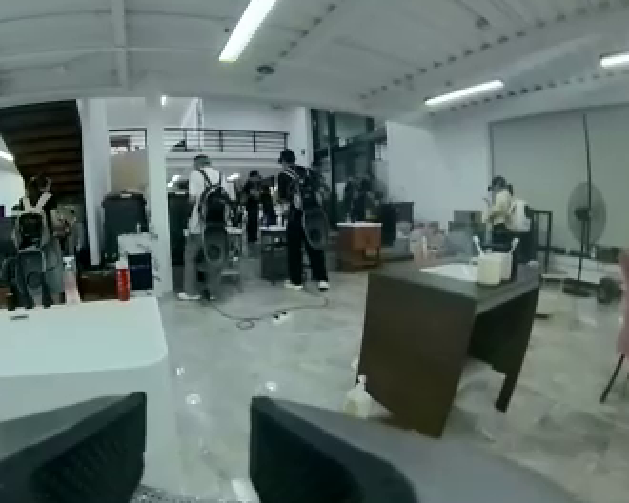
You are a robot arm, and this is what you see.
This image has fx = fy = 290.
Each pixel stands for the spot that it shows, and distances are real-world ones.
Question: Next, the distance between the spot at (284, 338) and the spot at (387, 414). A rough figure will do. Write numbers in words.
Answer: Three feet.

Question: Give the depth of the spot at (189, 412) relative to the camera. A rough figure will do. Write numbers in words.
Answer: Four feet.

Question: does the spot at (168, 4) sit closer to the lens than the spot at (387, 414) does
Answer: No.

